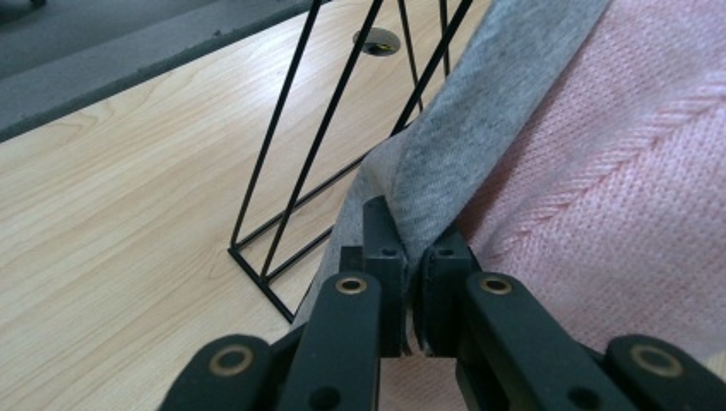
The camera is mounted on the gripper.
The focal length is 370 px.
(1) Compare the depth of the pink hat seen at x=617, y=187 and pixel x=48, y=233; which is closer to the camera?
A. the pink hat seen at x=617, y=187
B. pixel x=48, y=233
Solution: A
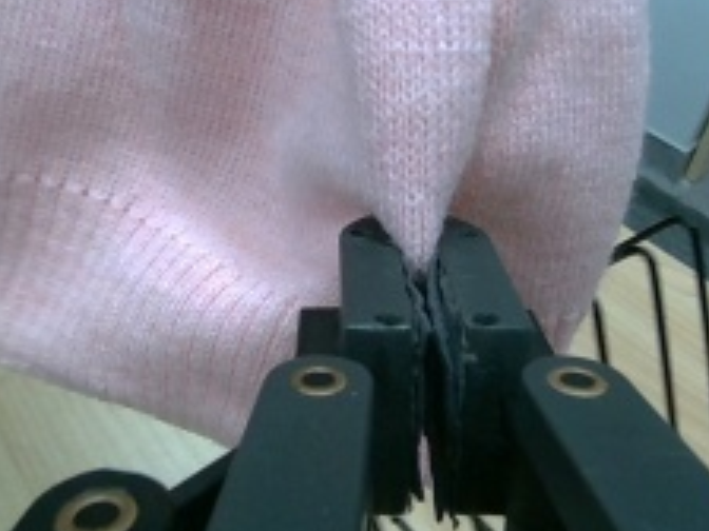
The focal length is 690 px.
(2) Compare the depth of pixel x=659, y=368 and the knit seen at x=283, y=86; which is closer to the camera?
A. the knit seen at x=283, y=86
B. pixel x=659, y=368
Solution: A
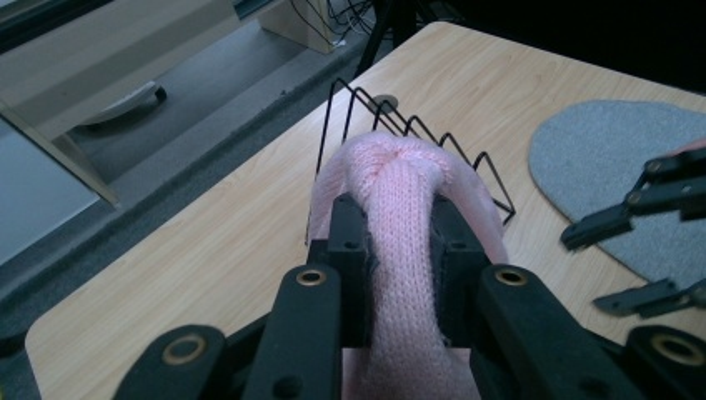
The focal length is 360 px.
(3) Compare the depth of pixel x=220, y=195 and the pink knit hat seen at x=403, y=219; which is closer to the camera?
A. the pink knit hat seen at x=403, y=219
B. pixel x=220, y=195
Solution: A
